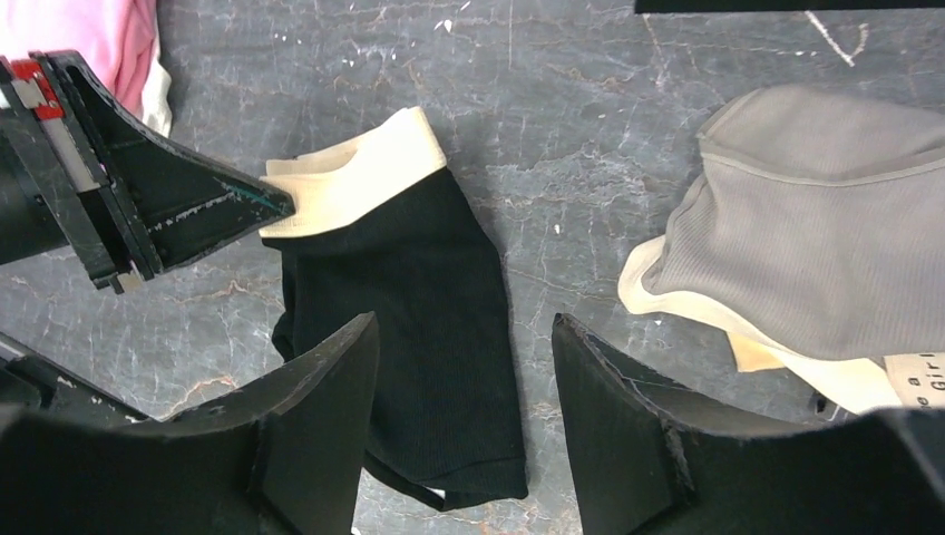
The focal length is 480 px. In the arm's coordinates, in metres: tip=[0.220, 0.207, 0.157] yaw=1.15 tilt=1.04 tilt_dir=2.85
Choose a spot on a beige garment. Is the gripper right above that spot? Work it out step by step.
Beige garment: at (339, 181)
Spot straight below the gripper: (520, 330)
Error right in the picture ~ -0.101 m
Error up in the picture ~ 0.088 m
Picture right, in the arm's axes = (cos(yaw), sin(yaw)) = (cos(1.15), sin(1.15)) = (0.408, 0.913)
Picture up, in the arm's axes = (-sin(yaw), cos(yaw)) = (-0.913, 0.408)
Move = error right * picture right + error up * picture up = -0.101 * (0.408, 0.913) + 0.088 * (-0.913, 0.408) = (-0.122, -0.056) m
Goal = tip + move = (0.220, 0.207) + (-0.122, -0.056) = (0.098, 0.151) m
Length of the move = sqrt((-0.122)**2 + (-0.056)**2) = 0.134 m
Lined up (within 0.02 m)? 0.134 >= 0.02, so no
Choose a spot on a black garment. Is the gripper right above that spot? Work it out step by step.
Black garment: at (408, 266)
Spot straight below the gripper: (520, 330)
Error right in the picture ~ -0.068 m
Error up in the picture ~ 0.039 m
Picture right, in the arm's axes = (cos(yaw), sin(yaw)) = (cos(1.15), sin(1.15)) = (0.408, 0.913)
Picture up, in the arm's axes = (-sin(yaw), cos(yaw)) = (-0.913, 0.408)
Move = error right * picture right + error up * picture up = -0.068 * (0.408, 0.913) + 0.039 * (-0.913, 0.408) = (-0.063, -0.046) m
Goal = tip + move = (0.220, 0.207) + (-0.063, -0.046) = (0.157, 0.161) m
Length of the move = sqrt((-0.063)**2 + (-0.046)**2) = 0.078 m
Lined up (within 0.02 m)? 0.078 >= 0.02, so no
